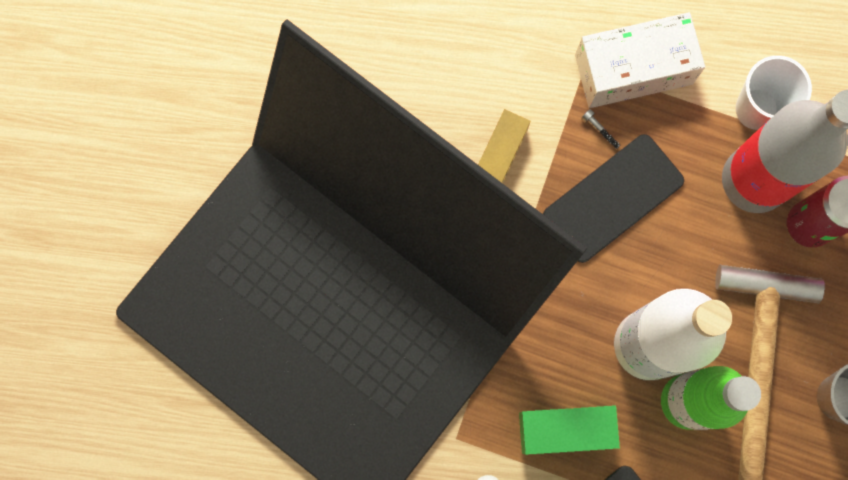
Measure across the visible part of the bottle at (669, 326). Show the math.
Physical span ≈ 7.2 cm
Opposite edges: (656, 299), (691, 370)
Span in pixels = √((691 − 656)² + (370 − 299)²) = 79 px
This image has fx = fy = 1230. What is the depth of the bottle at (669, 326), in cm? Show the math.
Depth = focal length × physical span ÷ span in pixels = 1230 × 7.2 ÷ 79 = 112.1 cm
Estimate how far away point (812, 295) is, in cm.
131.3
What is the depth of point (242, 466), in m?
1.309
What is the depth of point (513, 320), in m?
1.278
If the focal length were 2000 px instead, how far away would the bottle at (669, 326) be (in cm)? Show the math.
Depth = focal length × physical span ÷ span in pixels = 2000 × 7.2 ÷ 79 = 182.3 cm
